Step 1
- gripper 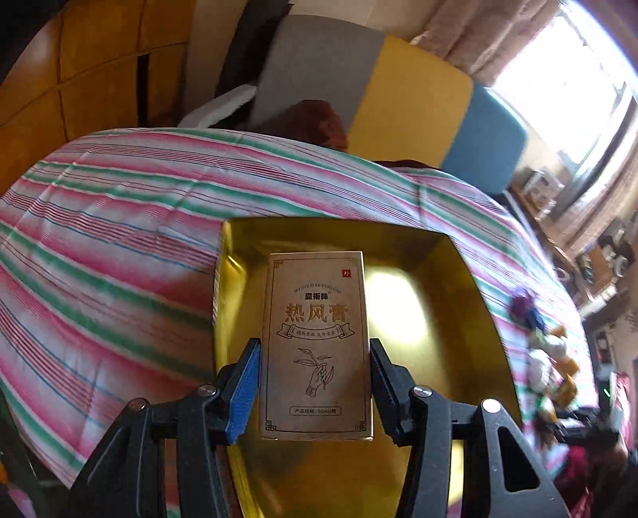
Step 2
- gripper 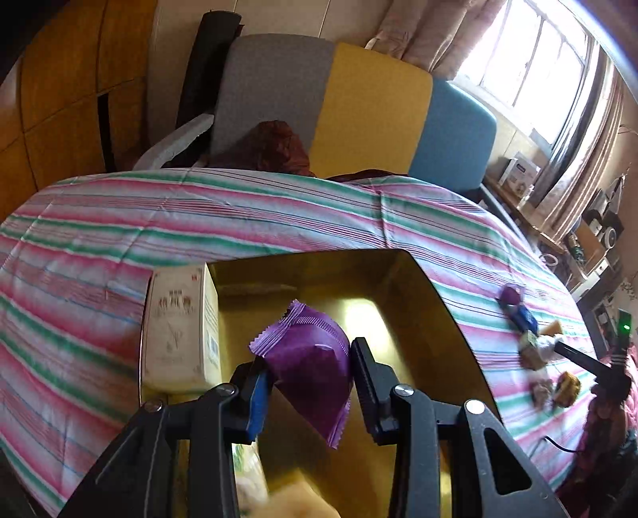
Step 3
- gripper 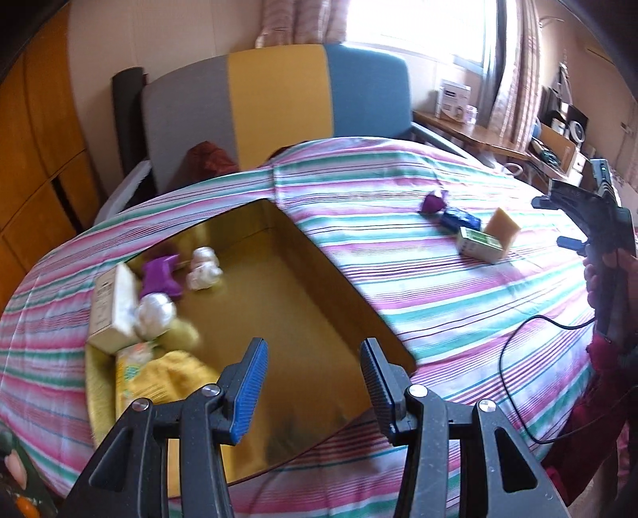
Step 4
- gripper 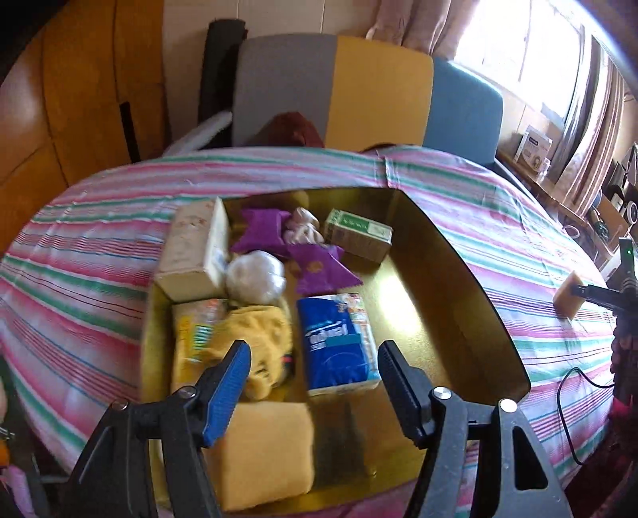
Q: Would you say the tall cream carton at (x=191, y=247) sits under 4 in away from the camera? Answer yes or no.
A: No.
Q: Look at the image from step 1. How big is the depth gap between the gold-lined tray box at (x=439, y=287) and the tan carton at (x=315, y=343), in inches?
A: ~7.1 in.
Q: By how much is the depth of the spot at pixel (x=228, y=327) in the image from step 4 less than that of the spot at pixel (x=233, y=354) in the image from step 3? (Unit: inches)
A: 3.2 in.
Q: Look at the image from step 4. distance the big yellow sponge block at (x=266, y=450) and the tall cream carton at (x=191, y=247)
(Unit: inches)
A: ~6.4 in.
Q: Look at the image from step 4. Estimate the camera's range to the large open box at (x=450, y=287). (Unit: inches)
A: ~8.7 in.
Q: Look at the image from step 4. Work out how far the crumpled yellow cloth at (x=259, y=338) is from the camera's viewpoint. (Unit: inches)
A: ~5.6 in.
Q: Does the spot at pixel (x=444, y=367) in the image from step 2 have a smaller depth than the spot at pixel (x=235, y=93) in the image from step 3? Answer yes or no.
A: Yes.
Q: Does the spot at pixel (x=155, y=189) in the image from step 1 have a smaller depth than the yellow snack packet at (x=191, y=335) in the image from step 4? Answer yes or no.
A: No.
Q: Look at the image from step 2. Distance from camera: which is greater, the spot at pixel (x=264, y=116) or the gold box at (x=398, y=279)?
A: The spot at pixel (x=264, y=116).
